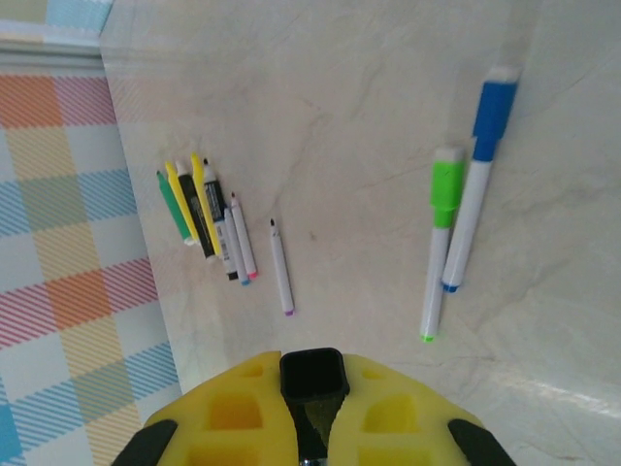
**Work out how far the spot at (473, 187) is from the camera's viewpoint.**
I'd say 18.3 cm.

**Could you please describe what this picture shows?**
A yellow and black gripper is over a pale, marble-like surface with a group of pens and markers on one side, two larger markers on the other, and a colourful checked cloth at the left edge.

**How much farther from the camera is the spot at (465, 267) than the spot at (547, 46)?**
It's 4.7 cm farther away.

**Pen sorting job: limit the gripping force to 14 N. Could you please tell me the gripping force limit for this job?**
14 N

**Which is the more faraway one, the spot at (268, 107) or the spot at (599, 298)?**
the spot at (268, 107)

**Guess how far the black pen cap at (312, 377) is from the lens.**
Estimated at 7.8 cm.

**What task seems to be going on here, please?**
The gripper seems to be picking up or sorting pens and markers.

